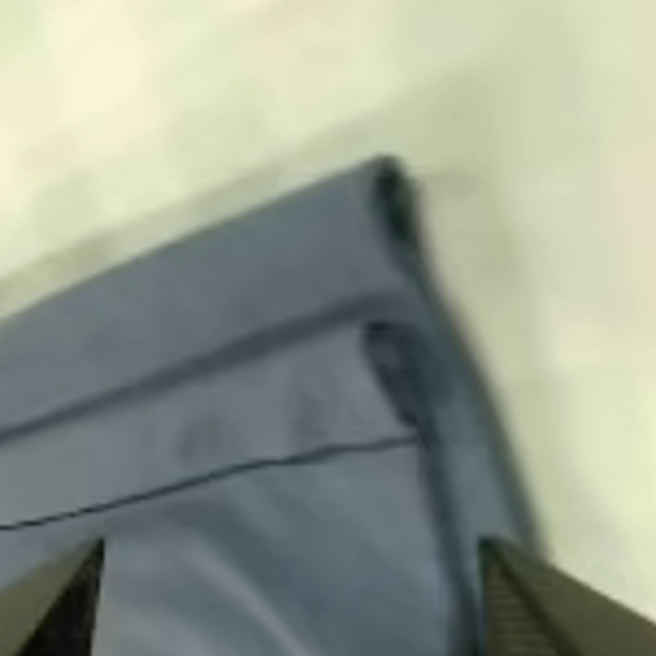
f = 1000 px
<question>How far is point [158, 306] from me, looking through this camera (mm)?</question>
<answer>Maybe 281 millimeters.</answer>
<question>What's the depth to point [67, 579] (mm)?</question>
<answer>It's 167 millimeters away.</answer>
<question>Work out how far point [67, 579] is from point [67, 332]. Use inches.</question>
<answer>Approximately 6.2 inches.</answer>
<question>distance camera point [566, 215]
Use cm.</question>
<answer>Maybe 19.5 centimeters.</answer>
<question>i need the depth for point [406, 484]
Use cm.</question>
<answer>I'd say 24.5 centimeters.</answer>
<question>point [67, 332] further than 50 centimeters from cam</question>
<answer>No.</answer>
